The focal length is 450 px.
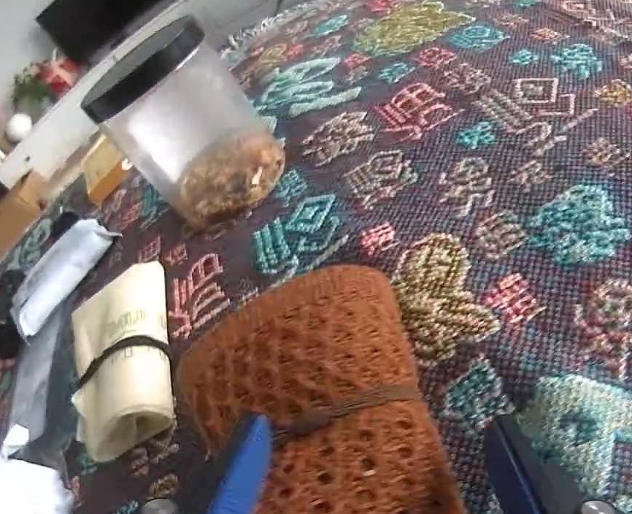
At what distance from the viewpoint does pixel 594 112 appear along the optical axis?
7.77 inches

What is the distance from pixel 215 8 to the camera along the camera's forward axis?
235.1 centimetres

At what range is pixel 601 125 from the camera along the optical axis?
19.0 cm

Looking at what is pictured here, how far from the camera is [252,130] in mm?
272

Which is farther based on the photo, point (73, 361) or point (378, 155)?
point (73, 361)

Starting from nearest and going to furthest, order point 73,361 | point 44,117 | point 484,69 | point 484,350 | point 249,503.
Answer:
point 249,503
point 484,350
point 484,69
point 73,361
point 44,117

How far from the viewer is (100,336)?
237 mm

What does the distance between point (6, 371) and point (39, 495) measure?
0.25 meters

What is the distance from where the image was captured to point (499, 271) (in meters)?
0.17

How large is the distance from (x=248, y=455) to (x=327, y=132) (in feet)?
0.78

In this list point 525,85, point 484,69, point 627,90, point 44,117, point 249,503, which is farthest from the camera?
point 44,117

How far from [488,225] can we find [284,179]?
144 mm

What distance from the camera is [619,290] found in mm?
141

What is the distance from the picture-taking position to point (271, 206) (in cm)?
28.0

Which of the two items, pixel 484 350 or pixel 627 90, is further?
pixel 627 90

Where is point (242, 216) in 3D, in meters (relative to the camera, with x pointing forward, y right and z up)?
(0.288, -0.047, 0.026)

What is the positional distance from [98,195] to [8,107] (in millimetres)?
2900

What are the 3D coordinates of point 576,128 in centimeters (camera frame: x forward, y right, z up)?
(19.8, 13.0, 7.0)

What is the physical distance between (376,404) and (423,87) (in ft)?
0.74

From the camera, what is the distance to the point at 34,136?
2.50m

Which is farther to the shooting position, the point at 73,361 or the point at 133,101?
the point at 73,361

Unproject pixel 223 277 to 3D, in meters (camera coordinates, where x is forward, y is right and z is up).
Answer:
(0.257, -0.053, -0.011)

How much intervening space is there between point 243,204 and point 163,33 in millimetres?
120
